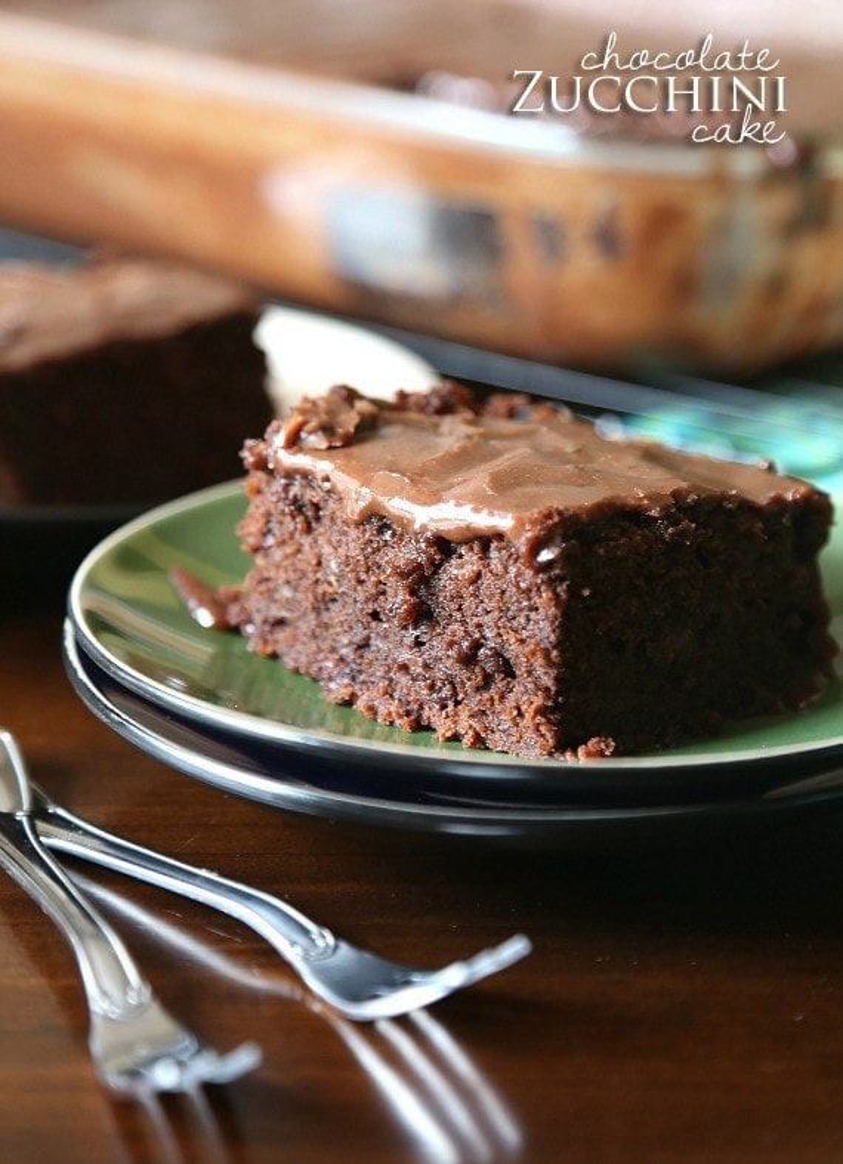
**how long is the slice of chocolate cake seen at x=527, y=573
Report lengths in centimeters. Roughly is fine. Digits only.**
9

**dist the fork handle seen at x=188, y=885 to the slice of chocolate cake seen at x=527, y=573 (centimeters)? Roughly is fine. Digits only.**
7

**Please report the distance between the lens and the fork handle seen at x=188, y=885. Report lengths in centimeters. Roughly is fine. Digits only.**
37

